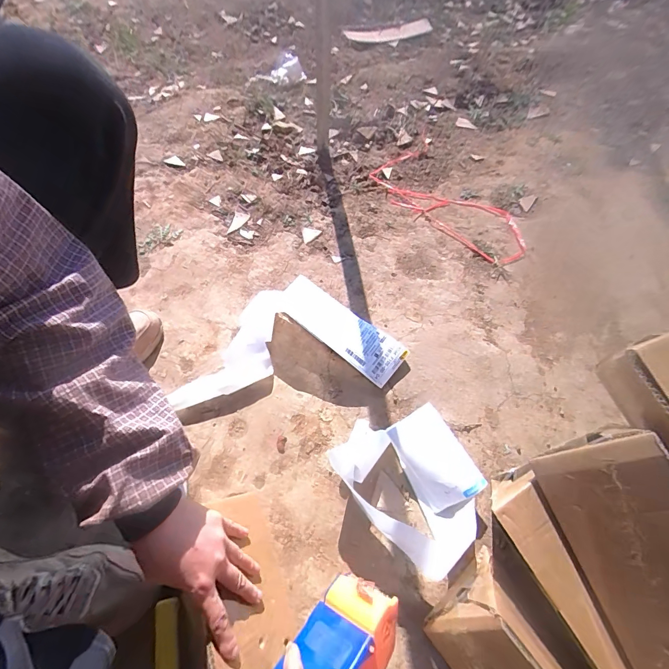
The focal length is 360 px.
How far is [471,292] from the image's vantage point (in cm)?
65.7

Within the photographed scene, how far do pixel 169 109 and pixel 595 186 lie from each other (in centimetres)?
117.7

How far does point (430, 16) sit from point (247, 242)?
51.78 inches

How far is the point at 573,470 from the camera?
1.214 ft

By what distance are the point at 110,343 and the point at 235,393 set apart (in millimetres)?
262

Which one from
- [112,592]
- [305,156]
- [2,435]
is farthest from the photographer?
[305,156]

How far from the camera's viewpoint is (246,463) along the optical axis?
0.545 meters

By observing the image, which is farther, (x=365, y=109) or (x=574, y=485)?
(x=365, y=109)

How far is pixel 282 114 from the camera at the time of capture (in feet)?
3.492

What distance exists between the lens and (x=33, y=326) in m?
0.288

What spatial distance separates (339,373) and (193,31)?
5.010ft

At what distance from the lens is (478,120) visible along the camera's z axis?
104.6 centimetres

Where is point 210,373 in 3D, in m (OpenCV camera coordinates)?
(-0.210, 0.066, 0.610)

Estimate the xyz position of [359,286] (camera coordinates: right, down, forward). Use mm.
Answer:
(47, -90, 677)

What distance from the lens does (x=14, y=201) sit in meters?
0.271

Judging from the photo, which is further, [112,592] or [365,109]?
[365,109]

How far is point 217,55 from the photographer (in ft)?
4.363

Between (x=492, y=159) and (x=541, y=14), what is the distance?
4.292 feet

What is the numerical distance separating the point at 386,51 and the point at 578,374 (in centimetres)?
124.3

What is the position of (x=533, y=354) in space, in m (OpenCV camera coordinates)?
(0.332, 0.034, 0.603)

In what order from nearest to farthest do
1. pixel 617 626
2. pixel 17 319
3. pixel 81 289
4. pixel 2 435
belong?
pixel 17 319
pixel 81 289
pixel 617 626
pixel 2 435

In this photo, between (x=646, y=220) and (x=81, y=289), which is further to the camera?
(x=646, y=220)

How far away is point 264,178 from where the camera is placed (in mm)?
898
